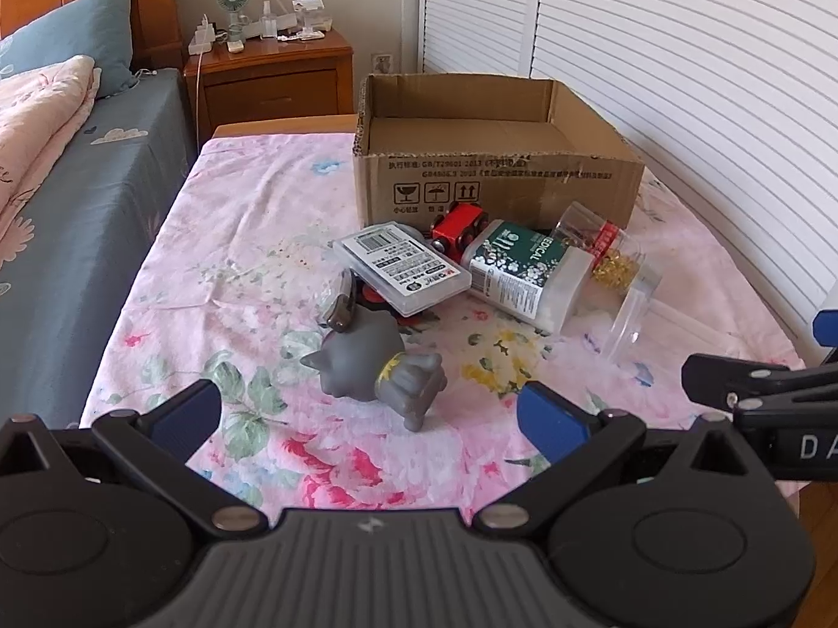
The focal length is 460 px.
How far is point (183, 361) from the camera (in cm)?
28.8
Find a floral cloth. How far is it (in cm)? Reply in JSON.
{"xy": [252, 232], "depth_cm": 39.7}
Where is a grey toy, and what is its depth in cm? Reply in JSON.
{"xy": [375, 365], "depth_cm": 24.0}
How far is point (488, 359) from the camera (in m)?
0.285
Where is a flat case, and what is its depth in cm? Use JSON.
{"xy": [403, 267], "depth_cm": 29.3}
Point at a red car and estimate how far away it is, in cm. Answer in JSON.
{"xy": [458, 227], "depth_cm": 31.8}
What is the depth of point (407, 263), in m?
0.296
